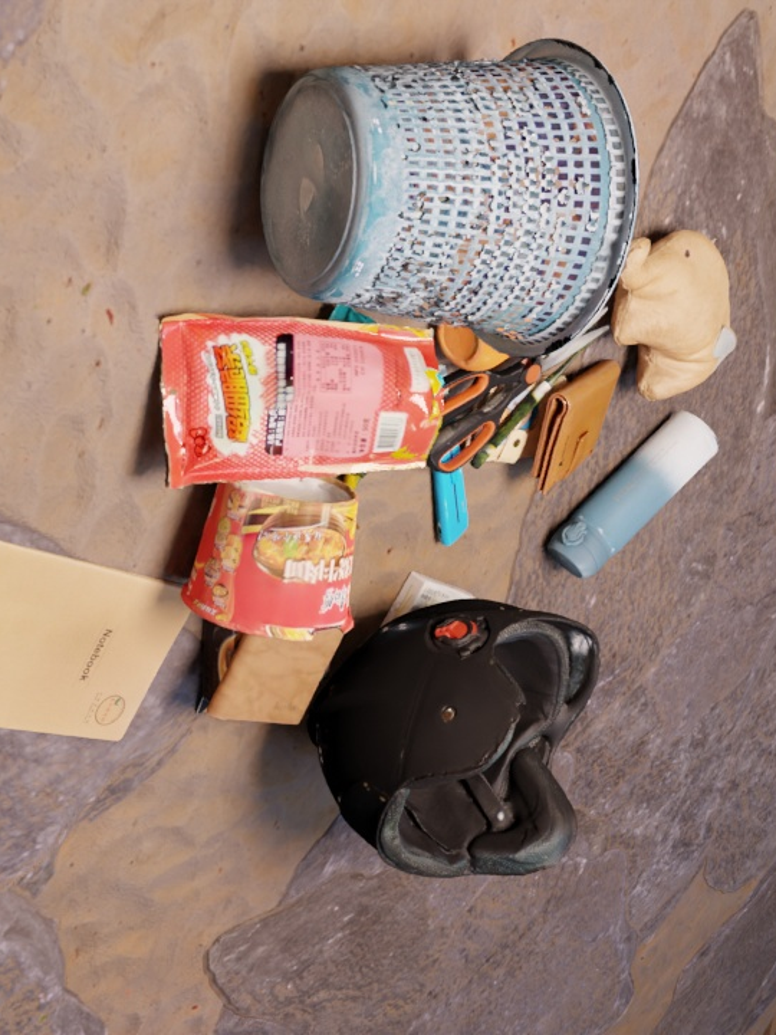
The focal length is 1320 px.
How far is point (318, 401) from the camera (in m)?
0.936
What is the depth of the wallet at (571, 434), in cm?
128.5
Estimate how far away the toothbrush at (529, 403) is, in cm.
122.7
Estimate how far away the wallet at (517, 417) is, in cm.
125.2
